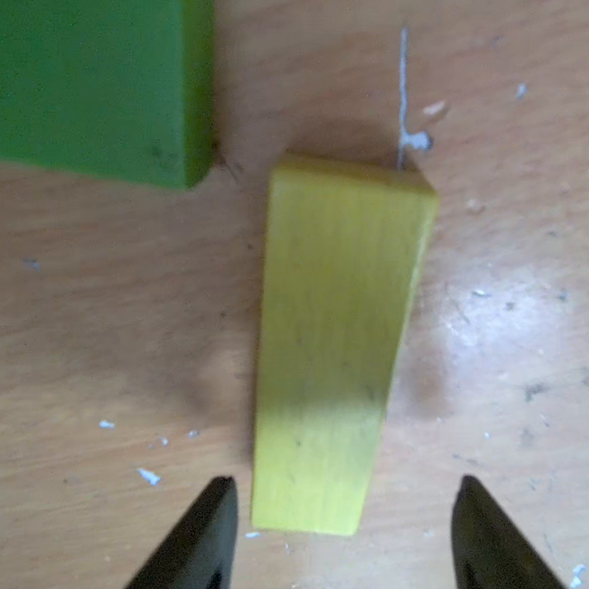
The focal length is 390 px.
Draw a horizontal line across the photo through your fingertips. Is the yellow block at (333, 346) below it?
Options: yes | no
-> no
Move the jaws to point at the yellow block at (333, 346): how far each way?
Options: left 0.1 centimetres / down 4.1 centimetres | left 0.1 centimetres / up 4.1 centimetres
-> left 0.1 centimetres / up 4.1 centimetres
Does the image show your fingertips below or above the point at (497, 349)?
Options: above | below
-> below
